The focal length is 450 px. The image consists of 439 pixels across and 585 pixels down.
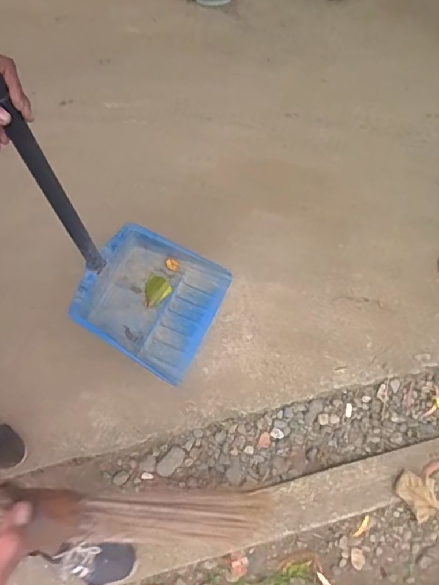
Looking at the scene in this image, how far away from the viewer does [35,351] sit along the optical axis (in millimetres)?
1236

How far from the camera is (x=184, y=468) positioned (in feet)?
3.725

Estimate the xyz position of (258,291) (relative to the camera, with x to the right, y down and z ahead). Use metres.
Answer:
(0.115, -0.001, 1.338)

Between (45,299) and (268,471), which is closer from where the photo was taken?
(268,471)

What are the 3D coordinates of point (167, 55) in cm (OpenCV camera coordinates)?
(-19.2, -86.6, 171.3)

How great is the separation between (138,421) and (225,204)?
70.8 centimetres

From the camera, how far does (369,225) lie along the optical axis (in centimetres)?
149.1

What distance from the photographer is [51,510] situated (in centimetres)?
41.3

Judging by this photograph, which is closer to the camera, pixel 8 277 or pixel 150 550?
pixel 150 550

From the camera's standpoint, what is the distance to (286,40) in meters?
1.734

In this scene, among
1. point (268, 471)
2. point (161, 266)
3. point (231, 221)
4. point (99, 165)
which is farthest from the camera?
point (99, 165)

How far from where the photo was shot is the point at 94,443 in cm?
113.2

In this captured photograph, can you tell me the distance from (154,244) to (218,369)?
0.422m

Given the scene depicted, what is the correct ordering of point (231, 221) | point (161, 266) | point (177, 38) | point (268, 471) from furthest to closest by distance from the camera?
point (177, 38), point (231, 221), point (268, 471), point (161, 266)

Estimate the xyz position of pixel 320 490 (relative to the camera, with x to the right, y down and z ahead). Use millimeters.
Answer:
(249, 489, 1083)

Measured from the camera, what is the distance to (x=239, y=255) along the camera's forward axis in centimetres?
137.3

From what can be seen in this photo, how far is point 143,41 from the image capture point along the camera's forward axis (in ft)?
5.649

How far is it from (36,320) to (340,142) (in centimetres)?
117.5

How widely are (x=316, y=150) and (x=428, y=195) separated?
42.2cm

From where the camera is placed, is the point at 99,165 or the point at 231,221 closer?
the point at 231,221

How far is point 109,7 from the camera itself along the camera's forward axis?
1722 mm

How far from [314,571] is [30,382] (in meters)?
0.872

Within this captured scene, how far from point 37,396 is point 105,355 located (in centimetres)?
20.2
